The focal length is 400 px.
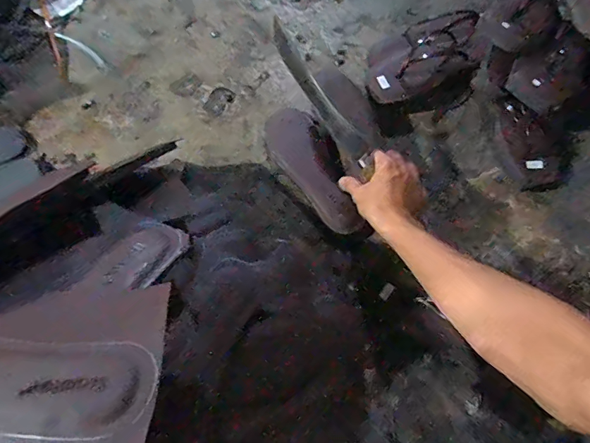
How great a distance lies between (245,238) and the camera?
1.924ft

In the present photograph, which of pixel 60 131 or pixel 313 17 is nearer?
pixel 60 131

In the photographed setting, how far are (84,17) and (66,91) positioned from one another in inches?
6.70

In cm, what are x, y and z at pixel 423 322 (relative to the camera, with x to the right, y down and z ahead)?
(17.7, 13.8, 54.7)

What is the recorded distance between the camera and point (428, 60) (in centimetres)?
65.4

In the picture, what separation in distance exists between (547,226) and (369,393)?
37.0cm

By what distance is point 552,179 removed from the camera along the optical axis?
60.6 cm

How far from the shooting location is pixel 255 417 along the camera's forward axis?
1.761 ft

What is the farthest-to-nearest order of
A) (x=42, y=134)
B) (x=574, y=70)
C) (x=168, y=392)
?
(x=42, y=134) > (x=574, y=70) > (x=168, y=392)

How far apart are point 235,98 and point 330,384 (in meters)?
0.486

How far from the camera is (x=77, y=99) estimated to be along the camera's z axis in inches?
27.97

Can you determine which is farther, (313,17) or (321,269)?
(313,17)

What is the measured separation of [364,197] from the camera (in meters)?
0.509

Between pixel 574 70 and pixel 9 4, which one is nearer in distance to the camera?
pixel 574 70

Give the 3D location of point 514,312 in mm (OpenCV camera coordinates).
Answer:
(198, 82, 354)

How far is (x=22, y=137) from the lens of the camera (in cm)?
67.6

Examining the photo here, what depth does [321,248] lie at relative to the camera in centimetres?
58.8

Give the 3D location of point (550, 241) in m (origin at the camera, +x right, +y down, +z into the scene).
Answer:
(0.389, 0.031, 0.597)

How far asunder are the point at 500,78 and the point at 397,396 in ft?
1.688

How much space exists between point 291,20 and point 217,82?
199 millimetres

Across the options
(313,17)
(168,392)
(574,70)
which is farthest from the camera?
(313,17)

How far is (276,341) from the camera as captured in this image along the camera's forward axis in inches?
22.40

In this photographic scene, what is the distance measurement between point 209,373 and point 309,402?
0.139 m
